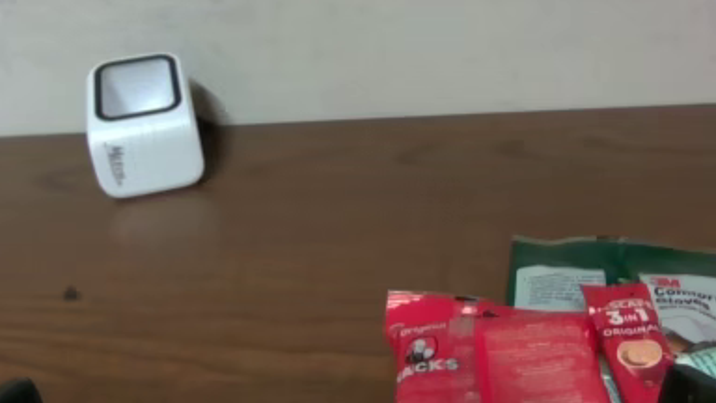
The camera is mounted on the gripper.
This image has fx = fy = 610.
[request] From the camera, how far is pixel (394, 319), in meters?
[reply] Roughly 0.325 meters
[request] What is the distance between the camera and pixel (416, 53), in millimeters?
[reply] Roughly 574 millimeters
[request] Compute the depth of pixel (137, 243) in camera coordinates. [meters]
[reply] Roughly 0.449 meters
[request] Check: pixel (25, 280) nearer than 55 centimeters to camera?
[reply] Yes
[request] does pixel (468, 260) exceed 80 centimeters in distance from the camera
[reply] No
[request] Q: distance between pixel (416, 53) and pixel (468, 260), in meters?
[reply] Roughly 0.247 meters
